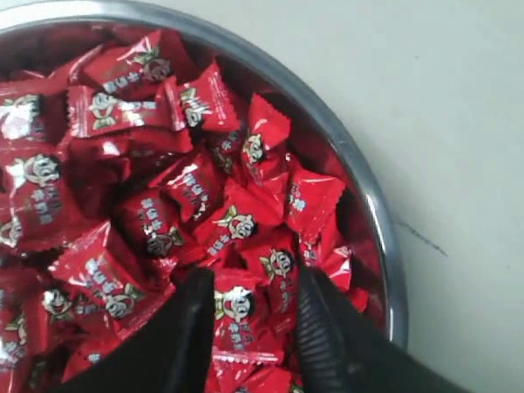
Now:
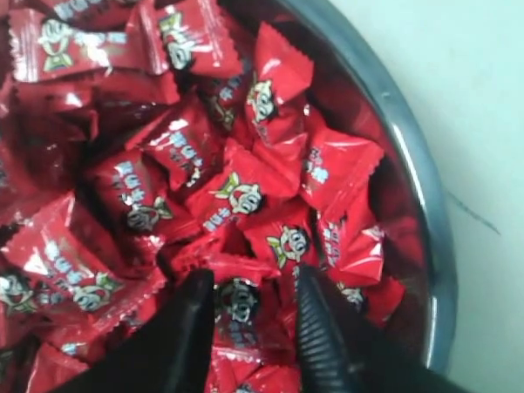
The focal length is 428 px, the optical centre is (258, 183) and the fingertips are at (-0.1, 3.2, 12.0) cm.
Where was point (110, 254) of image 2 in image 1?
[135, 270]
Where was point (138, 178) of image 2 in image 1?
[157, 211]
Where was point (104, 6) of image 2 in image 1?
[139, 83]
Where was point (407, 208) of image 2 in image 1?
[366, 230]
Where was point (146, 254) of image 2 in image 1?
[161, 272]
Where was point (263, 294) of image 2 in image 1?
[257, 302]
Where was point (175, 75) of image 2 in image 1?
[190, 131]
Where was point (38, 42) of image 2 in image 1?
[89, 109]
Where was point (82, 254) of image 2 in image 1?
[115, 267]
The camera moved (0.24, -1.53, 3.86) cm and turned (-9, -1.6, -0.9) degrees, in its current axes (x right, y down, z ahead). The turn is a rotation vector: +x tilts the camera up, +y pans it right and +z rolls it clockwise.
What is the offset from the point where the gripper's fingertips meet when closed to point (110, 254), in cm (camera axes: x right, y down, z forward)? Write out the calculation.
Match in image 1: (135, 270)
Lens distortion: small
With the camera's turn undone = (135, 270) rotated by (9, 1.6, 0.9) degrees = (149, 199)
Disparity in y = 199 - 254 = -55 px
Pixels from centre = 199 - 183 = 16 px
Depth = (focal length * move down - pixels from centre * move ahead) / disparity = (428 * (-1.53) - 16 * 3.86) / (-55) = (-654.84 - 61.76) / (-55) = -716.6 / (-55) = 13.0 cm
Right of the camera = (x - centre x) * depth / focal length = (110 - 258) * 13.0 / 428 = -4.5 cm
Down from the camera = (y - centre y) * depth / focal length = (254 - 183) * 13.0 / 428 = 2.2 cm
Offset = (right, down, depth) - fingertips = (-4.5, 2.2, 13.0) - (-0.1, 3.2, 12.0) = (-4.4, -1.0, 1.0) cm
Between the fingers? maybe
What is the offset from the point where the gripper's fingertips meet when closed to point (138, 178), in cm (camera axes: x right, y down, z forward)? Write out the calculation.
Match in image 1: (157, 211)
Lens distortion: small
With the camera's turn undone = (157, 211) rotated by (9, 1.6, 0.9) degrees = (169, 142)
Disparity in y = 142 - 178 = -36 px
Pixels from centre = 142 - 183 = -41 px
Depth = (focal length * move down - pixels from centre * move ahead) / disparity = (428 * (-1.53) - (-41) * 3.86) / (-36) = (-654.84 - (-158.26)) / (-36) = -496.58 / (-36) = 13.8 cm
Right of the camera = (x - centre x) * depth / focal length = (138 - 258) * 13.8 / 428 = -3.9 cm
Down from the camera = (y - centre y) * depth / focal length = (178 - 183) * 13.8 / 428 = -0.2 cm
Offset = (right, down, depth) - fingertips = (-3.9, -0.2, 13.8) - (-0.1, 3.2, 12.0) = (-3.8, -3.4, 1.8) cm
Between the fingers? no
